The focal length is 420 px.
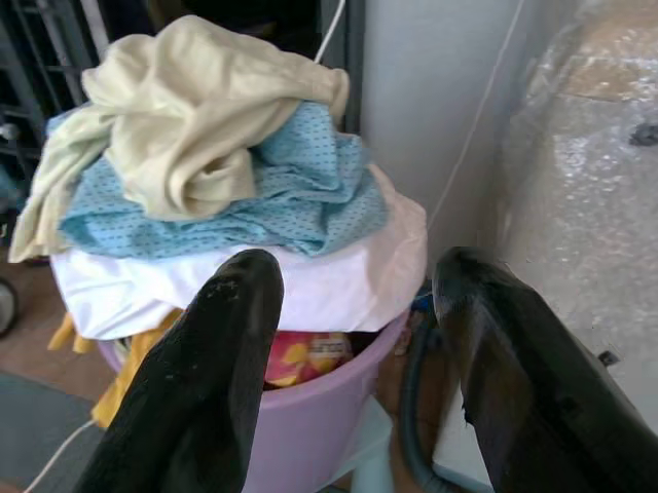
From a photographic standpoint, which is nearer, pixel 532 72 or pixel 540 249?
pixel 532 72

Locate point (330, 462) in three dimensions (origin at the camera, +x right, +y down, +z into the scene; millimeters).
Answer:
(-4, 314, 603)

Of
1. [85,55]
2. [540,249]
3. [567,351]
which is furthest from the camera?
[85,55]

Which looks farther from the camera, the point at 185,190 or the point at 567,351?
the point at 185,190

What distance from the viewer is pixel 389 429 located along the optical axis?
65.6cm

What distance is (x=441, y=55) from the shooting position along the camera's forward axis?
86.4 centimetres

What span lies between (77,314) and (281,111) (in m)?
0.275

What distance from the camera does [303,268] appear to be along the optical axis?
36.9 centimetres

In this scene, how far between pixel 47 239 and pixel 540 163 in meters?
0.463

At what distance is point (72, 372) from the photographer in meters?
1.011

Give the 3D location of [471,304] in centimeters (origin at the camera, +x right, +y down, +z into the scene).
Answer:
(2.7, 1.1, 8.0)

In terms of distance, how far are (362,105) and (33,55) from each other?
926 millimetres

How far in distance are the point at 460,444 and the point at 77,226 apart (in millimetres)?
718

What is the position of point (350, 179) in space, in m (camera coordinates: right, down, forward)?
(0.015, -0.060, 0.376)

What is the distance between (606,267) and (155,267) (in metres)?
0.408

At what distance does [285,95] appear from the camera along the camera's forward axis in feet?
1.136

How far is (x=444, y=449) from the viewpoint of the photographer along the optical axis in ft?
2.617

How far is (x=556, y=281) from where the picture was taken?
419 millimetres

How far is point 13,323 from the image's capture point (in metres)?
1.125

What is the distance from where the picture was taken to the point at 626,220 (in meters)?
0.366

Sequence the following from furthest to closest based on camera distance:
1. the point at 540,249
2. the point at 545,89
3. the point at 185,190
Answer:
1. the point at 540,249
2. the point at 545,89
3. the point at 185,190

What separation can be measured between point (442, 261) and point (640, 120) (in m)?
0.338

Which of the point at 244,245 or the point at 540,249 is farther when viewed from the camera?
the point at 540,249
